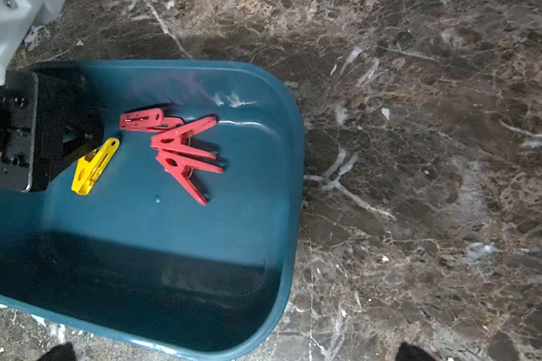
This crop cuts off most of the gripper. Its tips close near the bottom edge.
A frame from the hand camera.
In this image, the depth of the storage box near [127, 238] is roughly 10.7 inches.
Along where the gripper points, the separation between its tips and the red clothespins is 6.9 inches.
The axial distance from the jaws to the yellow clothespin is 7.3 inches.
With the gripper as reference, the red clothespins sit to the left.
